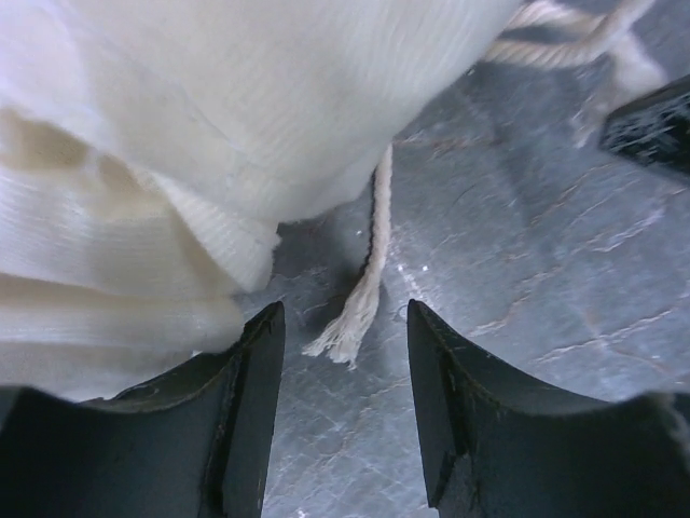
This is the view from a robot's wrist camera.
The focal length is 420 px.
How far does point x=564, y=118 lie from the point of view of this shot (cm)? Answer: ~17.9 cm.
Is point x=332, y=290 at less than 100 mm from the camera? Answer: No.
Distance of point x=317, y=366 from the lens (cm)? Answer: ~17.5 cm.
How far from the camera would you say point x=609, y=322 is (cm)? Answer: ~18.7 cm.
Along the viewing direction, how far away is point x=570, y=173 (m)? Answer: ~0.181 m.
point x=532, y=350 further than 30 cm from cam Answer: No.
